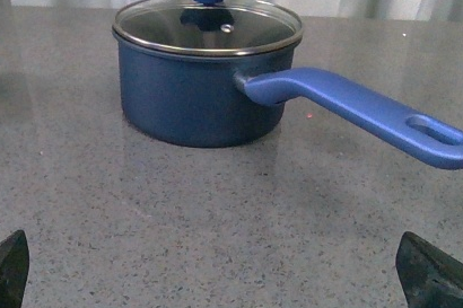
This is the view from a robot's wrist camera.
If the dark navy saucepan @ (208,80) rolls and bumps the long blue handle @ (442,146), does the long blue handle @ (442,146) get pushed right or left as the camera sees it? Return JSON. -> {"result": "right"}
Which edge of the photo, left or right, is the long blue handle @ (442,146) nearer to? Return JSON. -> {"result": "right"}
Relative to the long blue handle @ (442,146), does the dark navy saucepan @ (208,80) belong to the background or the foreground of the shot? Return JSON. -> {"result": "the background"}
